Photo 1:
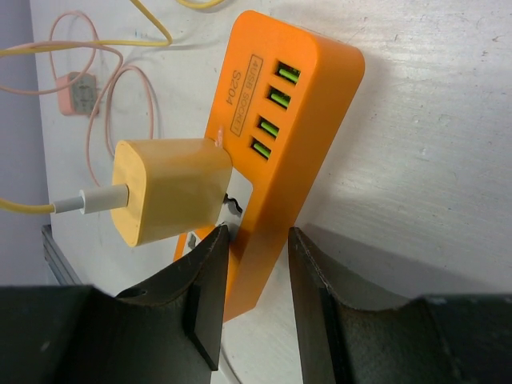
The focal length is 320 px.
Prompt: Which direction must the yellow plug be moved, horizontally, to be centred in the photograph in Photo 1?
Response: right

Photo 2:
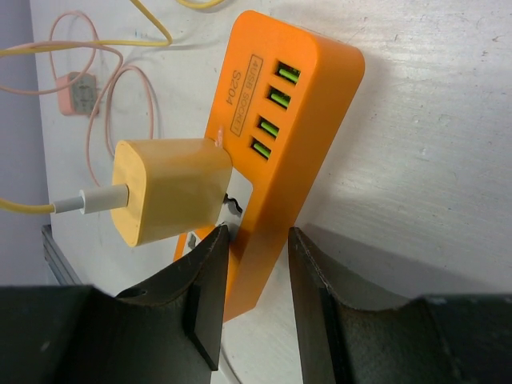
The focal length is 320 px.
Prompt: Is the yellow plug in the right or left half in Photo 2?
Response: left

